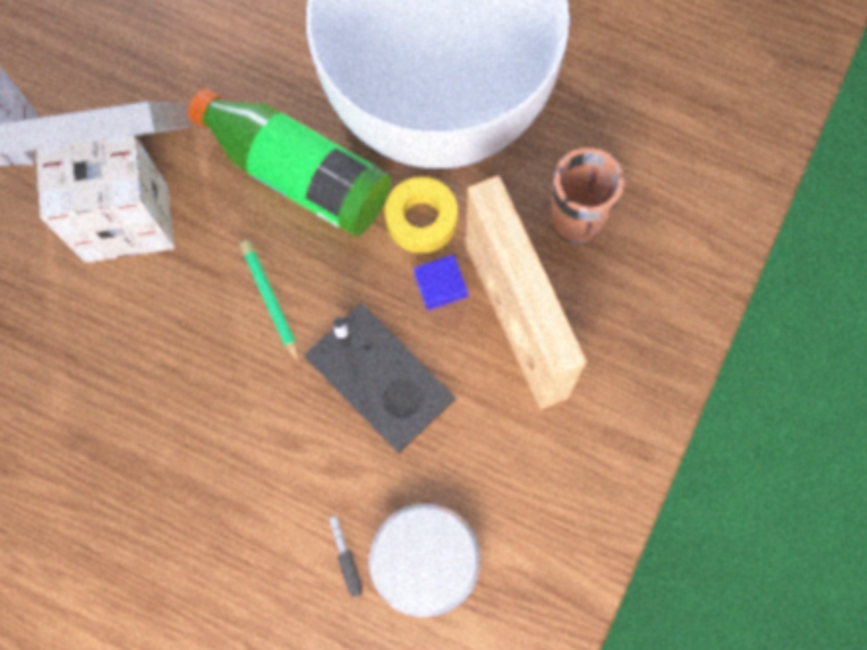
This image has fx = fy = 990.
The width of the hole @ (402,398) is 3 centimetres.
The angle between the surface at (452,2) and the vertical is 90 degrees.
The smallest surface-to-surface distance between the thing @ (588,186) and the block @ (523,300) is 5 centimetres.
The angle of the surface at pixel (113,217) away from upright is 0 degrees.
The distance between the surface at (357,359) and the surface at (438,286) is 9 centimetres.
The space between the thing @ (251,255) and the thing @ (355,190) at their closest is 5 centimetres.
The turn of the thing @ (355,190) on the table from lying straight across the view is 32 degrees.
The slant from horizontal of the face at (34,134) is 30 degrees.
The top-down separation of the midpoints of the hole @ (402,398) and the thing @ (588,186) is 22 centimetres.
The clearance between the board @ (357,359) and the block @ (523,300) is 6 centimetres.
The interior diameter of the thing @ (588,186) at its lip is 5 centimetres.
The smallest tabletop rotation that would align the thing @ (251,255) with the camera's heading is 22 degrees.
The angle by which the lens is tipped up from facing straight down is 17 degrees.
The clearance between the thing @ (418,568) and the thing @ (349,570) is 1 centimetre.
